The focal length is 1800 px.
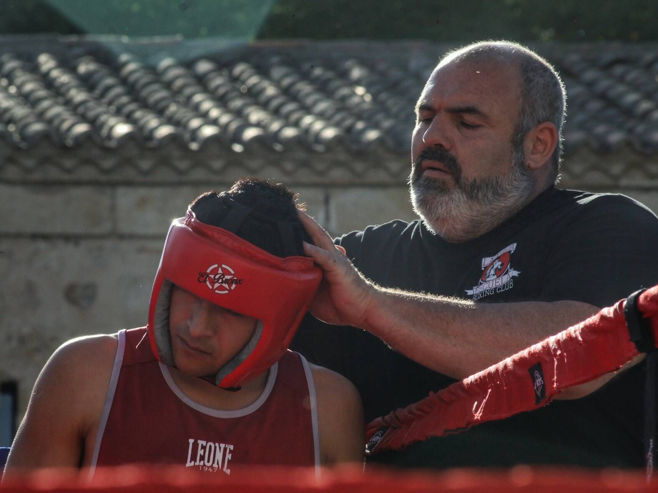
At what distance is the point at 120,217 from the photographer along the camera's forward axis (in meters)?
15.0

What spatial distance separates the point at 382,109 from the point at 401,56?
321 cm

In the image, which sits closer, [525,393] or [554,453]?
[525,393]

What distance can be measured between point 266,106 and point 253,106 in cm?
38

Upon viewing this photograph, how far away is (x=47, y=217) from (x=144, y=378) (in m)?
10.9

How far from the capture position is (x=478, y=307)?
15.9ft

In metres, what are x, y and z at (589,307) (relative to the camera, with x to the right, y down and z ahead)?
(0.69, 0.16, 4.79)

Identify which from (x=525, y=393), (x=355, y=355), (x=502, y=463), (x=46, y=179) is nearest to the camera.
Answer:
(x=525, y=393)

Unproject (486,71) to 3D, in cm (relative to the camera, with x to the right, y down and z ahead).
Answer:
(54, -60, 614)

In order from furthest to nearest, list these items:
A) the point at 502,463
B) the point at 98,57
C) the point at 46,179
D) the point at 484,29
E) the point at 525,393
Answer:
the point at 484,29 > the point at 98,57 > the point at 46,179 > the point at 502,463 > the point at 525,393

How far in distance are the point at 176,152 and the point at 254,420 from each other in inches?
404

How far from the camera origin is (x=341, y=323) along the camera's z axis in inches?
188

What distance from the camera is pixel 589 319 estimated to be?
321 cm

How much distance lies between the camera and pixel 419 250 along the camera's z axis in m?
6.13

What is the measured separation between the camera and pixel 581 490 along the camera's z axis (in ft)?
5.30

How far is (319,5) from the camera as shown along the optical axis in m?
34.3

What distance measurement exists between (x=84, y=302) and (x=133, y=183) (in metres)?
1.13

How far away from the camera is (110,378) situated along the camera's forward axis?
4208mm

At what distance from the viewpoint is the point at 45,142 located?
14520 mm

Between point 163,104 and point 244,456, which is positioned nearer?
point 244,456

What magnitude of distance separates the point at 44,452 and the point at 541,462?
1.30 metres

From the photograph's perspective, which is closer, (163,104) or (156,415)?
(156,415)

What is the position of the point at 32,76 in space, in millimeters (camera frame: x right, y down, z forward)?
(-2937, -1684, 17829)
